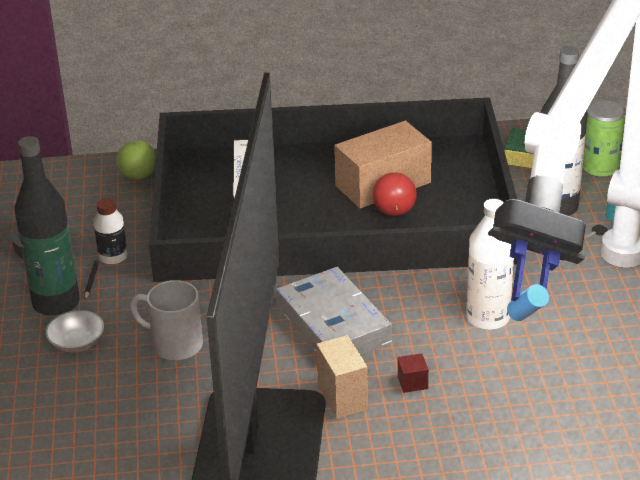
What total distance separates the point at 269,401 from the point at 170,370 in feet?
0.567

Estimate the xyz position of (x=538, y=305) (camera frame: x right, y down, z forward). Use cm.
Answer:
(27.7, 8.3, 184.3)

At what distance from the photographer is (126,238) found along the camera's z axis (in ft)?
8.045

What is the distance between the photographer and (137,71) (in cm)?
430.3

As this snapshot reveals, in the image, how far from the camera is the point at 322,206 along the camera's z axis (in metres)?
2.507

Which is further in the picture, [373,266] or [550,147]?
[373,266]

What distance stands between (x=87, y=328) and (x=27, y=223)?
0.630ft

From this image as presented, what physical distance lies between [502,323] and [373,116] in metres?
0.566

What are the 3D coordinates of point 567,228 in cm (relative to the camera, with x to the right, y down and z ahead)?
(32.3, -1.5, 189.8)

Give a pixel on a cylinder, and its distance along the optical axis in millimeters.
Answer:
(528, 303), 1846 millimeters

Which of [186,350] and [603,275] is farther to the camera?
[603,275]

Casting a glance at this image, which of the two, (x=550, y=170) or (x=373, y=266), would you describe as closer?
(x=550, y=170)

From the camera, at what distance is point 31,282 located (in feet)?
7.435

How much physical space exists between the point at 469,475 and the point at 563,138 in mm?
476

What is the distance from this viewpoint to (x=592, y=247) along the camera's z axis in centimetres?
239.8

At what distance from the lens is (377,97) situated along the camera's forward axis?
13.612 feet

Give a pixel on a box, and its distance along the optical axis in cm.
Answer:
(381, 160), 246.5 cm

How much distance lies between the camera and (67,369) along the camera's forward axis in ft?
7.183

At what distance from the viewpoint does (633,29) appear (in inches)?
174.37
